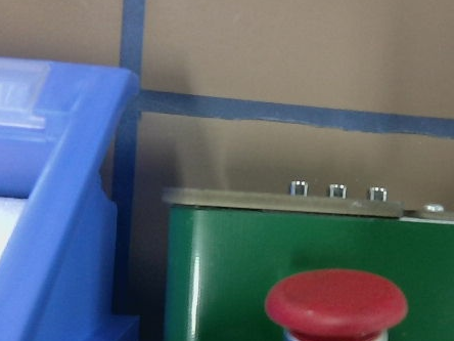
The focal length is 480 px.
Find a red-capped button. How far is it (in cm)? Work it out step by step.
Location: (329, 306)
Edge pixels: (266, 308), (407, 308)
Size in the image = 407 - 266 = 141 px
Real size ≈ 4.1 cm
Depth = focal length * real size / size in the image = 480 * 4.1 / 141 = 14.0 cm
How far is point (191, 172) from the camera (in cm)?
23.4
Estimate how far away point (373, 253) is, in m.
0.172
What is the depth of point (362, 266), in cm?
17.2
